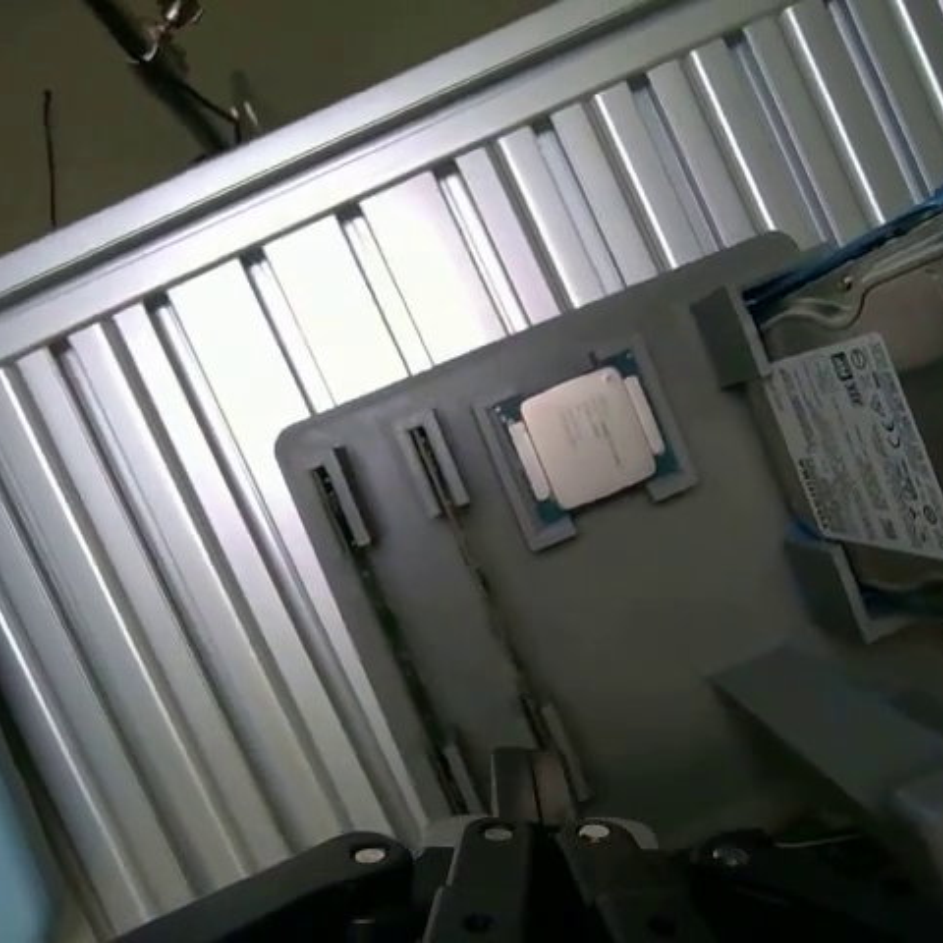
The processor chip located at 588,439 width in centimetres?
3.7 cm
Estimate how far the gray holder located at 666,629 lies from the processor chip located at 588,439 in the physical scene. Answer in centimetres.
7.8 cm
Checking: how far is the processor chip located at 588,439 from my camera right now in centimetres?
27.1 cm
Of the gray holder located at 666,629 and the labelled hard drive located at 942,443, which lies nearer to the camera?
The labelled hard drive
